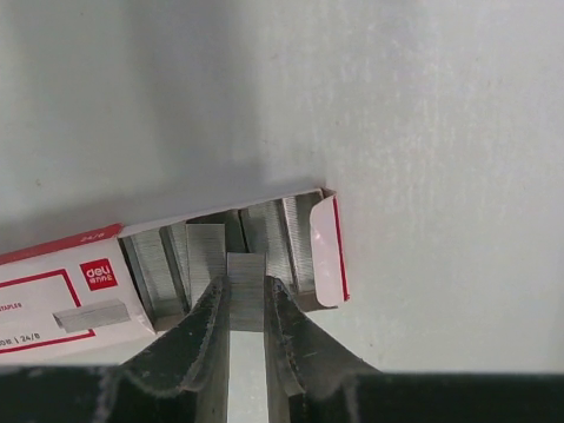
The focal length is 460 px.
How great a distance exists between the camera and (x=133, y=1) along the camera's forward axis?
0.411 ft

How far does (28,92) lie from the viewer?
0.433ft

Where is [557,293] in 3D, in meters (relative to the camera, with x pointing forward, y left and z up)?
(0.160, -0.094, -0.028)

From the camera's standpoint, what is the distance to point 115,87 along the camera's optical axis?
5.22 inches

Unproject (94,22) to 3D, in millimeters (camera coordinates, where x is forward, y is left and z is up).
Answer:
(127, 52, 52)

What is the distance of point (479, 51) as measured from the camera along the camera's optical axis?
0.435 ft

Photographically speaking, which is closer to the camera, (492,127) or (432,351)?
(492,127)

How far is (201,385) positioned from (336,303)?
0.304ft

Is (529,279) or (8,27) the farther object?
(529,279)

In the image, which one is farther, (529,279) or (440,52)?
(529,279)

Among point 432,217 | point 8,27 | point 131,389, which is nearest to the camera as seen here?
point 131,389

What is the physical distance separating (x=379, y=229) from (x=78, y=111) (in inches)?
3.93

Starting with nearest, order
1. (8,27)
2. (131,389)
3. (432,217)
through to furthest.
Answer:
(131,389) → (8,27) → (432,217)

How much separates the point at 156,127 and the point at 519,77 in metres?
0.10

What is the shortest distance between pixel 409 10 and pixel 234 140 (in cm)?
5.9

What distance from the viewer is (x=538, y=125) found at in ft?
0.46

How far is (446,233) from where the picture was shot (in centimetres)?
15.2

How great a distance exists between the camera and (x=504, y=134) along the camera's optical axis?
0.462 ft

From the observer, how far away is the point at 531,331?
0.544ft

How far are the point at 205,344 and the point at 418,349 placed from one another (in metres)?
0.10

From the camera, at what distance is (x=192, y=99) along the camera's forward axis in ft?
0.44

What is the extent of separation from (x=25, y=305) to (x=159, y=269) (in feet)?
0.15

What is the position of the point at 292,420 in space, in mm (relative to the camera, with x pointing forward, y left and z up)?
(50, -1, -23)
